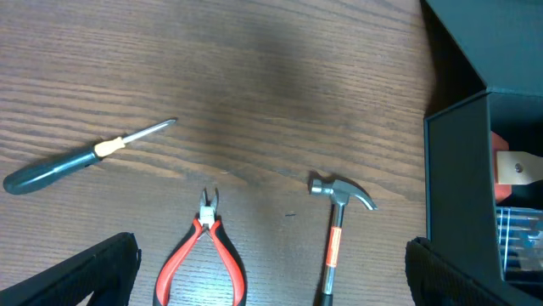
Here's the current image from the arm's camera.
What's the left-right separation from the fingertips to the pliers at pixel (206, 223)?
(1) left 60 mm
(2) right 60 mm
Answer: (1) left 60 mm
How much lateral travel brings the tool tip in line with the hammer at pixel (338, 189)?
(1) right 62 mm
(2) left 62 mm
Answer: (1) right 62 mm
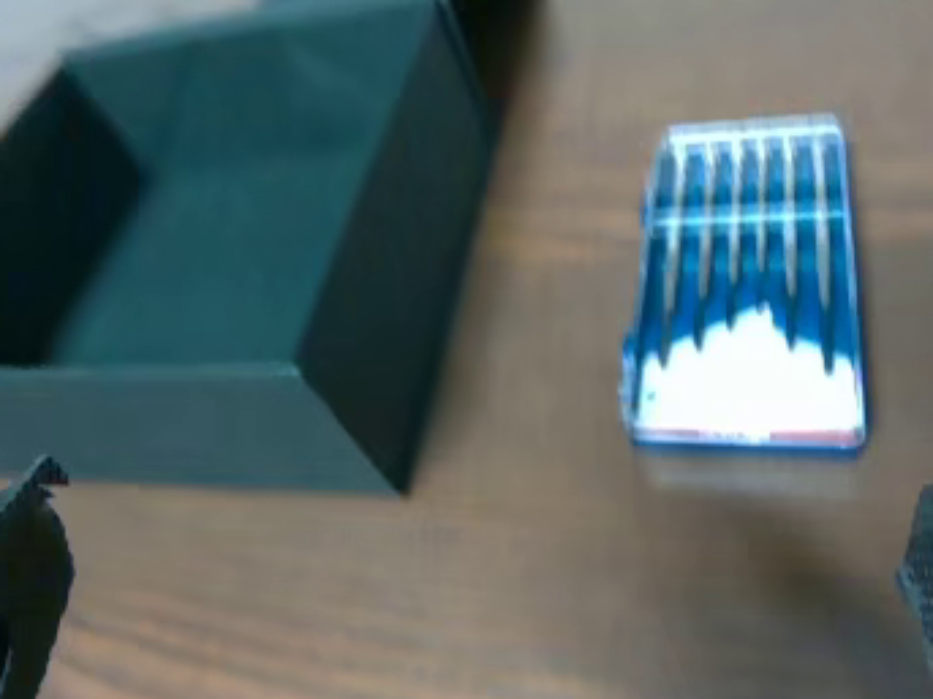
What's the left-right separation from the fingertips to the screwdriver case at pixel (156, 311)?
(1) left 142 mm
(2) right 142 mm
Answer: (1) left 142 mm
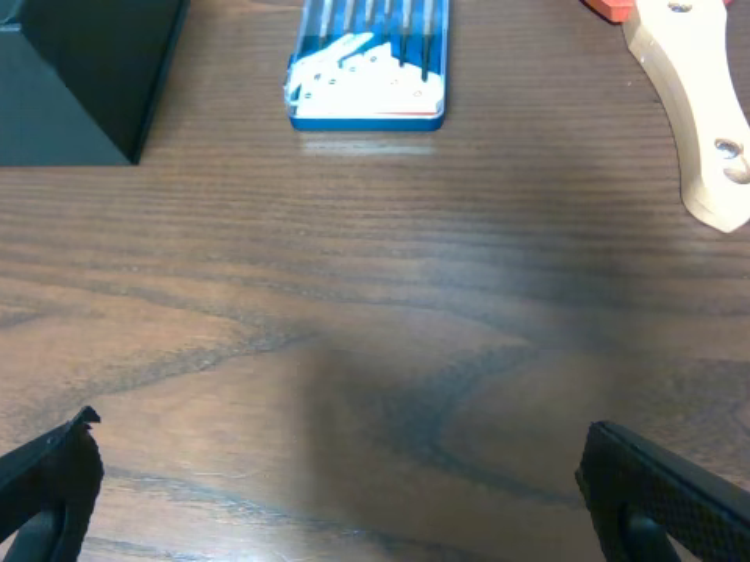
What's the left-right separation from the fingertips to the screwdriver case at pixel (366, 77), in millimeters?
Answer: right 13 mm
